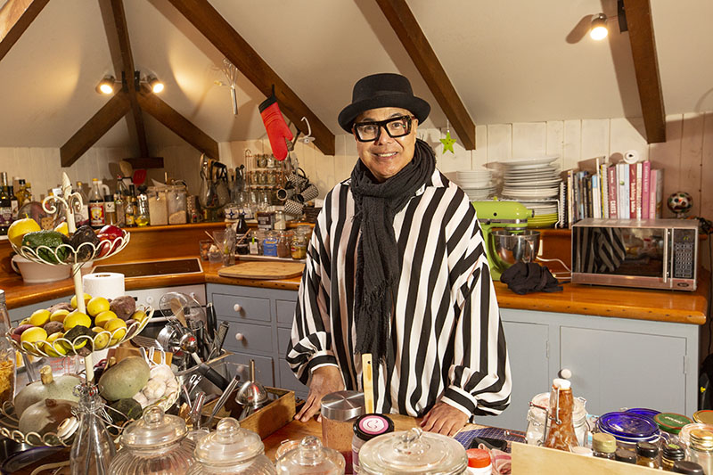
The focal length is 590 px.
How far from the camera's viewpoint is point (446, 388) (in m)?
1.66

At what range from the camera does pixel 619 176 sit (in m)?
2.91

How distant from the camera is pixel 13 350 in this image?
1.25 metres

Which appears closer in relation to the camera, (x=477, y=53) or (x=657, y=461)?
(x=657, y=461)

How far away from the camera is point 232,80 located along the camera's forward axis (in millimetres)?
3797

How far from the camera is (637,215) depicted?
290 centimetres

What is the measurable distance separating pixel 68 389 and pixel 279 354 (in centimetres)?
219

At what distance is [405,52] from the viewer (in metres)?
3.11

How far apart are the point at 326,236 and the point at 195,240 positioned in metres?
2.69

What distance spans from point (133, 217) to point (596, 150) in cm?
301

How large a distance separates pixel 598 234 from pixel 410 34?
1272mm

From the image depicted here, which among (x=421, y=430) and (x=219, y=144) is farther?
(x=219, y=144)

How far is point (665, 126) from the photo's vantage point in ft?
9.72

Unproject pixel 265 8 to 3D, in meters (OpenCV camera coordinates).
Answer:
(-0.49, -1.24, 3.18)

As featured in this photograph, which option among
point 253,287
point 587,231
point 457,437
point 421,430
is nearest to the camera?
point 421,430

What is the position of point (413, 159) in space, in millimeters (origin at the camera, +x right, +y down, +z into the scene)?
(166, -226, 1693)

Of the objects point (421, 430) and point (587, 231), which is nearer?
point (421, 430)

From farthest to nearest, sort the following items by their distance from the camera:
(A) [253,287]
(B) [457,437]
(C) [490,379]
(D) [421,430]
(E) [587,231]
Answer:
(A) [253,287] → (E) [587,231] → (C) [490,379] → (B) [457,437] → (D) [421,430]

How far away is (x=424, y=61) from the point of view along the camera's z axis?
114 inches

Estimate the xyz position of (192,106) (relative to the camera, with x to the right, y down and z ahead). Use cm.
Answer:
(-117, -94, 422)

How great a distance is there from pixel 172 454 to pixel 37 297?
2457mm

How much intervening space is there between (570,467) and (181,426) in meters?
0.57

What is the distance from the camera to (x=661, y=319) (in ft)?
7.61
